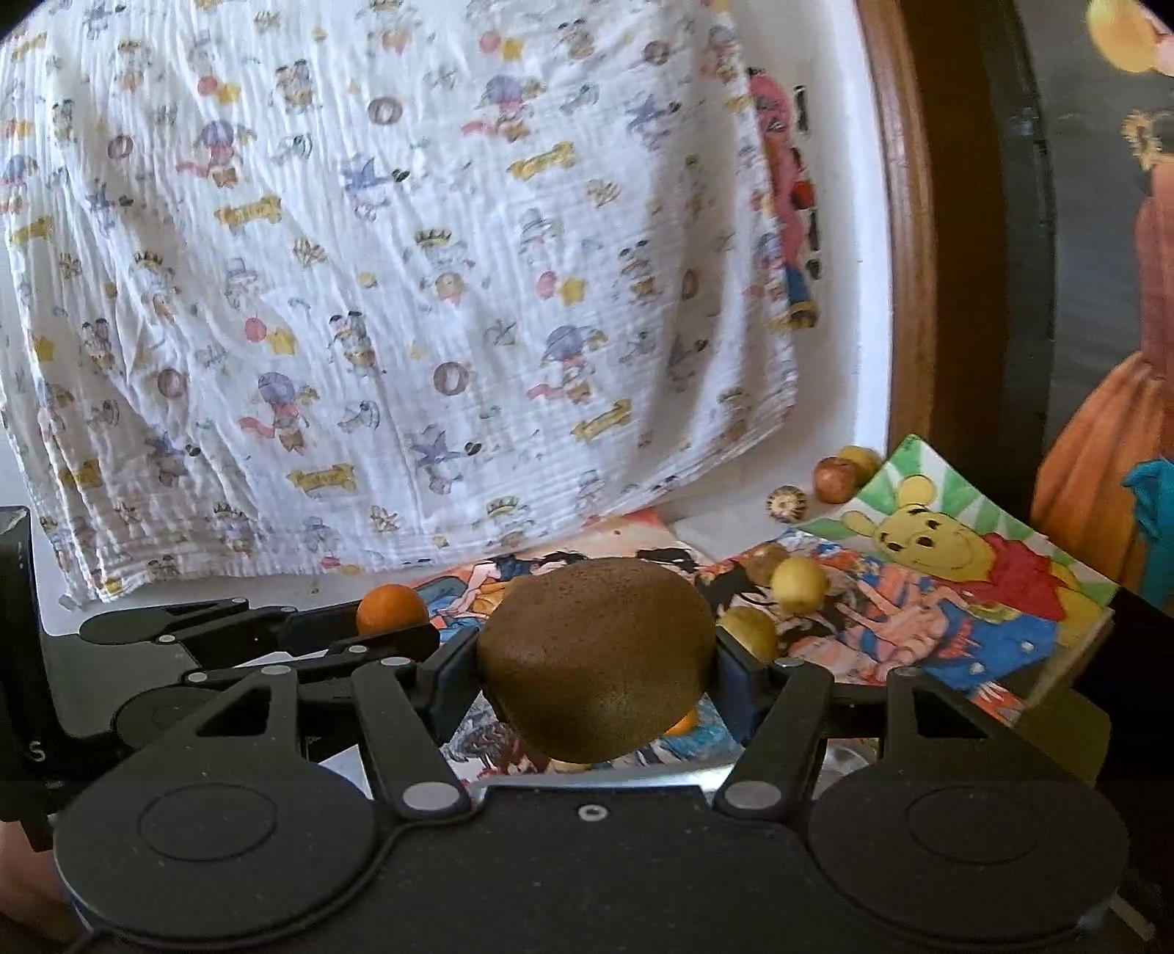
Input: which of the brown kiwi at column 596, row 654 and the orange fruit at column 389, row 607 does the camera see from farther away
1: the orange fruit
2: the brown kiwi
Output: 1
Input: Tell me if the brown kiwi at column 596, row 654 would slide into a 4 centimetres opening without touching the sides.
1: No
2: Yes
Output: 1
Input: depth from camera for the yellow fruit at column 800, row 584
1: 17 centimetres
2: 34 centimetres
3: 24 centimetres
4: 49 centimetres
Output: 4
